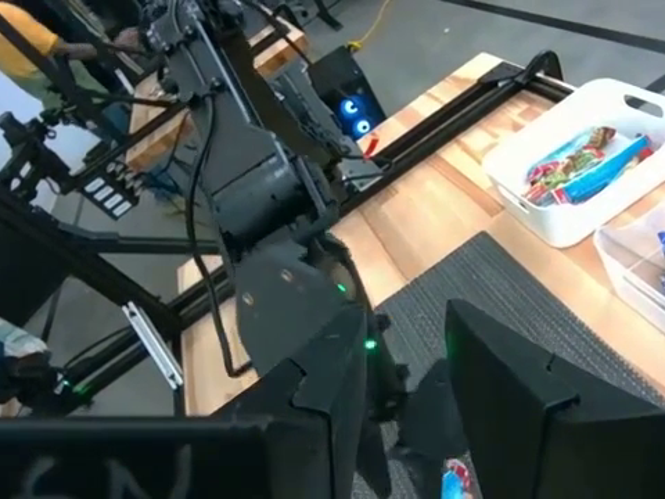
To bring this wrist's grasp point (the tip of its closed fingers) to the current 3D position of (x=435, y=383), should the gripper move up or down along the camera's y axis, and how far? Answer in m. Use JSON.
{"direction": "down", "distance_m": 0.068}

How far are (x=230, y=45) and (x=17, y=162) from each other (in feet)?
5.111

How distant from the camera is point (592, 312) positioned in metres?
0.442

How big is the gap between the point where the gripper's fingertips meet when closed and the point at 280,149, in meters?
0.223

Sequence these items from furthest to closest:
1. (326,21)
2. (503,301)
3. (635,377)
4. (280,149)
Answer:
(326,21) → (503,301) → (635,377) → (280,149)

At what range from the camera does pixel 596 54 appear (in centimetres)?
202.9

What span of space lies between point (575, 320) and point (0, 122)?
1.889m

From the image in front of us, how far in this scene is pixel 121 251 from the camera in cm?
68.6

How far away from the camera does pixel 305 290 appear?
231 mm

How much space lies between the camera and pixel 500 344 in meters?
0.078

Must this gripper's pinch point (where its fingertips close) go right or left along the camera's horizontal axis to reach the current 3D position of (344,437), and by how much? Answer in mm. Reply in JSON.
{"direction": "left", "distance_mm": 18}

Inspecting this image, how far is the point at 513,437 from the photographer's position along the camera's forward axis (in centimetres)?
6.8

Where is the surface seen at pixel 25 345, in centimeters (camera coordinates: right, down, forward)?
(-183.2, 57.9, 285.6)

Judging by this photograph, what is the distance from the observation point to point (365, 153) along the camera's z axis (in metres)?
0.825

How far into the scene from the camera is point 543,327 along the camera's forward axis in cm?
45.9

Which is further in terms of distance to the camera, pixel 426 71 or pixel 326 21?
pixel 326 21

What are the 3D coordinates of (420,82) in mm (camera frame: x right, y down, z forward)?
(543, -1021, 2700)

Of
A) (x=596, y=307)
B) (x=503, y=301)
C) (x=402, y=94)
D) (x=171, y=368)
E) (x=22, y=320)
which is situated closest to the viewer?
(x=596, y=307)

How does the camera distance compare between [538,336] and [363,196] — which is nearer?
[538,336]

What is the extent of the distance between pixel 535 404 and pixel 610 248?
496 millimetres

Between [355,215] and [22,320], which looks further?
[22,320]

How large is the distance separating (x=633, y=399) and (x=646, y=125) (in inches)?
22.95

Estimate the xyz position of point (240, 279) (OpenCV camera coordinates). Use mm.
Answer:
(-47, 15, 241)

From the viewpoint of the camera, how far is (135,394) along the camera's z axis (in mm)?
804

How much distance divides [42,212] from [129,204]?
1.244 m

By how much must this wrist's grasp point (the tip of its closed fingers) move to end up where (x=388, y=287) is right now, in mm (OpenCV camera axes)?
(58, 34, 507)

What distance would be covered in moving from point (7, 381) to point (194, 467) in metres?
0.870
